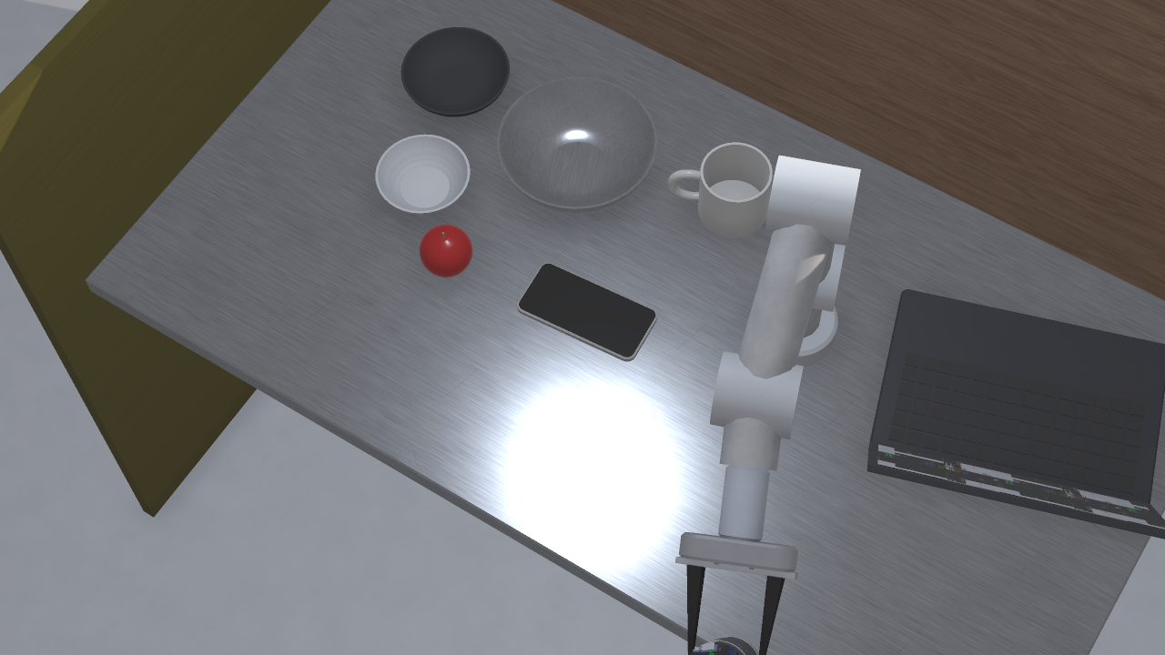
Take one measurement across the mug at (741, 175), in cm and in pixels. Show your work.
True span ~ 10.2 cm
Edges: (700, 216), (764, 154)
Span in pixels = sqrt((764 - 700)**2 + (216 - 154)**2) = 89 px
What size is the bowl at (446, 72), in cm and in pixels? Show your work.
True span ~ 13.1 cm
Edges: (400, 72), (509, 72)
Span in pixels = 509 - 400 = 109 px
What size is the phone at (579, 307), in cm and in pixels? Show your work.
True span ~ 14.9 cm
Edges: (529, 284), (645, 338)
Span in pixels = sqrt((645 - 529)**2 + (338 - 284)**2) = 128 px
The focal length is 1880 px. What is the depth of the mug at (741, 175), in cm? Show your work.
Depth = focal length * true span / span in pixels = 1880 * 10.2 / 89 = 215.5 cm
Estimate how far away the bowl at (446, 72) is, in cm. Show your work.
Depth = focal length * true span / span in pixels = 1880 * 13.1 / 109 = 225.9 cm
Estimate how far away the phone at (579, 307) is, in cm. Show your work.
Depth = focal length * true span / span in pixels = 1880 * 14.9 / 128 = 218.8 cm
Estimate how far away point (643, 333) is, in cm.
211.3
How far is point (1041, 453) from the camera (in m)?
2.026
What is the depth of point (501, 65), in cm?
228.3
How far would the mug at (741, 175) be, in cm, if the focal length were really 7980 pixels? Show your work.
Depth = focal length * true span / span in pixels = 7980 * 10.2 / 89 = 914.6 cm
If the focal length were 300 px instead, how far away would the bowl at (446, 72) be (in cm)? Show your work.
Depth = focal length * true span / span in pixels = 300 * 13.1 / 109 = 36.1 cm
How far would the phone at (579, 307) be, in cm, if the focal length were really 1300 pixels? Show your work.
Depth = focal length * true span / span in pixels = 1300 * 14.9 / 128 = 151.3 cm
